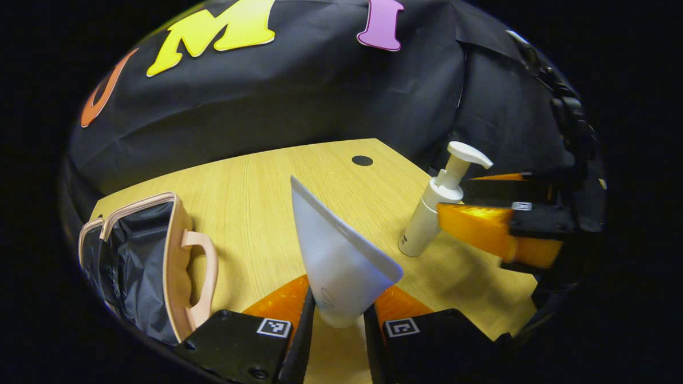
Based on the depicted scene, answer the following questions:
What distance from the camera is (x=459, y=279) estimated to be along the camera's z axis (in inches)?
7.87

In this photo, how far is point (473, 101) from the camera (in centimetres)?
43.0

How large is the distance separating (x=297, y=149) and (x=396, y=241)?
1.191 ft

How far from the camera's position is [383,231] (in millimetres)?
270

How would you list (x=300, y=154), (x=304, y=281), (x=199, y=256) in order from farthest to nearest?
(x=300, y=154) > (x=199, y=256) > (x=304, y=281)

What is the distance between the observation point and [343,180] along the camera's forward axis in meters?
0.368

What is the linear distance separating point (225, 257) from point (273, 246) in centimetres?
7.6

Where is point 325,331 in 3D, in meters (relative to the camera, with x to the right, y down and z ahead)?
(-0.018, 0.172, 0.142)

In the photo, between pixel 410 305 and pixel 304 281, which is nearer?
pixel 410 305

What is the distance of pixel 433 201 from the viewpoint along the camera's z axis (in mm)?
174

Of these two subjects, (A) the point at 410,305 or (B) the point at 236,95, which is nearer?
(A) the point at 410,305

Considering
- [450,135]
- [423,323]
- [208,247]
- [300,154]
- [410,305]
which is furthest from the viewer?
[450,135]

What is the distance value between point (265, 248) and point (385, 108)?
0.530 meters

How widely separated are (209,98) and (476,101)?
79.3 centimetres

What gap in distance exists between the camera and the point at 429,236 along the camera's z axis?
203 mm

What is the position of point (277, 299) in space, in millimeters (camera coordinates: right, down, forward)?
(-41, 77, 92)

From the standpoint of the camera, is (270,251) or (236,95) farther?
(236,95)

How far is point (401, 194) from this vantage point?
347 millimetres

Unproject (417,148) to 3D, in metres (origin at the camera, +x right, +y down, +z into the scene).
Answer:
(0.291, -0.193, 0.641)

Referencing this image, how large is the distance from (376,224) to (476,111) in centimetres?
59.9

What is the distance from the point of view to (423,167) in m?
0.673

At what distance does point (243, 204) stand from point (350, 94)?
0.407 meters

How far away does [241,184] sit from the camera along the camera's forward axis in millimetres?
334
